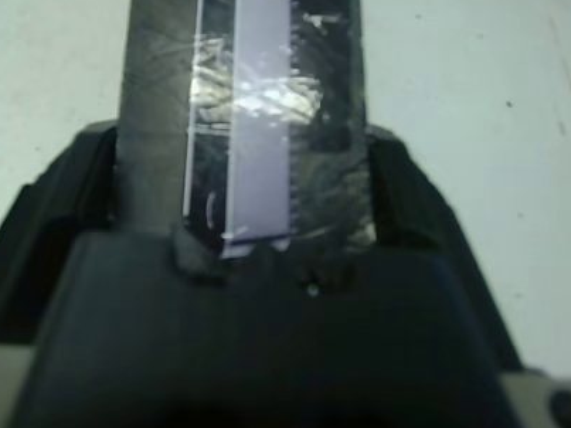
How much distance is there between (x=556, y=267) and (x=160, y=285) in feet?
0.669

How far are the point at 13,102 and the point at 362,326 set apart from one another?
0.407ft

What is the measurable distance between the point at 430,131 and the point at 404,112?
0.048 ft

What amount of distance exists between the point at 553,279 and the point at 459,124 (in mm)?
79

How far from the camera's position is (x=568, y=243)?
8.32 inches

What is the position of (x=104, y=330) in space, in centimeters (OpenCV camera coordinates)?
(-2.1, 1.3, 4.7)

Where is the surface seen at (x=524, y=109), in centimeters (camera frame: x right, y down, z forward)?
(12.3, -5.4, 22.6)

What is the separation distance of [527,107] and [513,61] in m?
0.028

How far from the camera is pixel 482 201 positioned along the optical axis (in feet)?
0.646

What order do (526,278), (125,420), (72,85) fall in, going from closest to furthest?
1. (125,420)
2. (72,85)
3. (526,278)

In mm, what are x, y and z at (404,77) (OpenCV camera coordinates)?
(56, -65, 198)

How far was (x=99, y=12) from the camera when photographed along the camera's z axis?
0.453 ft

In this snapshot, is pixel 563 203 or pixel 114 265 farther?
pixel 563 203

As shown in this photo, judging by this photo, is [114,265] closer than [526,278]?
Yes

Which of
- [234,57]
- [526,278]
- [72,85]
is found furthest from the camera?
[526,278]

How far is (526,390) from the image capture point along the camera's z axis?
0.057m

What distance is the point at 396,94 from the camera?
0.194 meters

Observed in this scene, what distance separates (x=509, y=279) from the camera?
192mm

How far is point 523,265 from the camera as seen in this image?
197 mm

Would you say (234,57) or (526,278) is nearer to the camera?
(234,57)

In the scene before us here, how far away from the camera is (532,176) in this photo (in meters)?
0.214

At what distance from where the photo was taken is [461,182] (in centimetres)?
19.5

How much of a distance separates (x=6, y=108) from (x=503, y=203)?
0.204 meters
